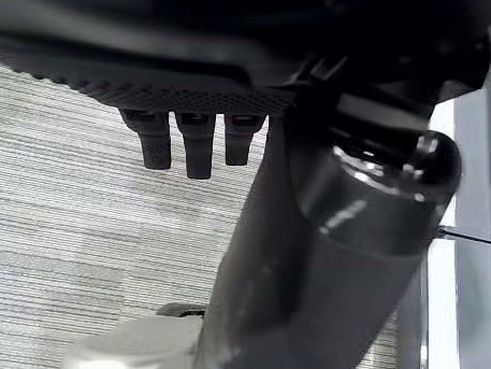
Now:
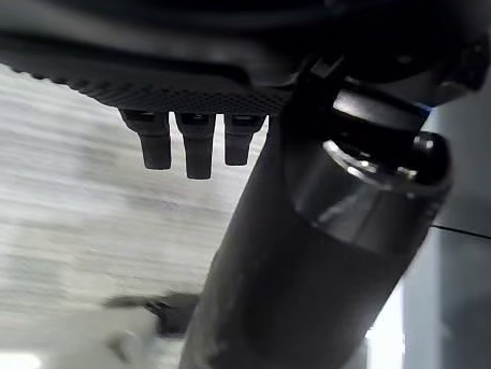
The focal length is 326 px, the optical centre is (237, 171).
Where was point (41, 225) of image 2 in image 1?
[102, 234]
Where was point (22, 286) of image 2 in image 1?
[85, 291]
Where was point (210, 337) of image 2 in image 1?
on the gripper
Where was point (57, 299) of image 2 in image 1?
[117, 304]
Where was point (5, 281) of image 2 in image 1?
[71, 286]
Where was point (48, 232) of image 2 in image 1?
[109, 241]
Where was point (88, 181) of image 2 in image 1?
[144, 193]
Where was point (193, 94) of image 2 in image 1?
on the gripper
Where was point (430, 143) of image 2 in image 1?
on the gripper
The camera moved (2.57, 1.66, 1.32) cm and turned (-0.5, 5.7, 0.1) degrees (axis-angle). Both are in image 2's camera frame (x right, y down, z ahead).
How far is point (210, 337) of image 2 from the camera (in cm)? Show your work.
Match in image 1: it moves with the camera, so can't triangulate
Depth by eye ~ 7.9 cm
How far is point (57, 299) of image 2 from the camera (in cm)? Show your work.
Match in image 1: (117, 304)
Lens distortion: small
Corrected for the turn = (117, 304) rotated by (0.5, -5.7, -0.1) degrees = (79, 307)
Shift in x = 79 - 57 = 22 px
Pixels from centre = 79 - 237 = -158 px
Depth = (focal length * move right - pixels from centre * move ahead) / shift = (326 * 2.57 - (-158) * 1.32) / 22 = (837.82 - (-208.56)) / 22 = 1046.38 / 22 = 47.6 cm
